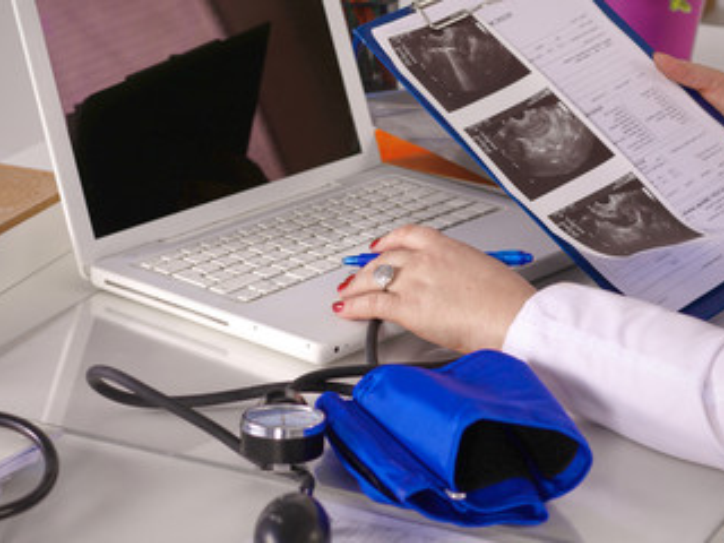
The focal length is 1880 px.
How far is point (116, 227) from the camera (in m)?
1.320
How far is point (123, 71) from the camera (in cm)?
133.2
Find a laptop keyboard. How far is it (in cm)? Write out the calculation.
Location: (313, 236)
Endpoints: (145, 268), (489, 204)
Size in pixels = sqrt((489 - 145)**2 + (268 - 204)**2) = 350 px
True size ~ 25.1 cm
Depth = focal length * true size / size in pixels = 1880 * 25.1 / 350 = 134.8 cm
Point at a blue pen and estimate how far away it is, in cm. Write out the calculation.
Location: (494, 254)
Endpoints: (345, 259), (532, 256)
Size in pixels = sqrt((532 - 345)**2 + (259 - 256)**2) = 187 px
True size ~ 12.9 cm
Depth = focal length * true size / size in pixels = 1880 * 12.9 / 187 = 129.7 cm
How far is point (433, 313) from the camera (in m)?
1.206
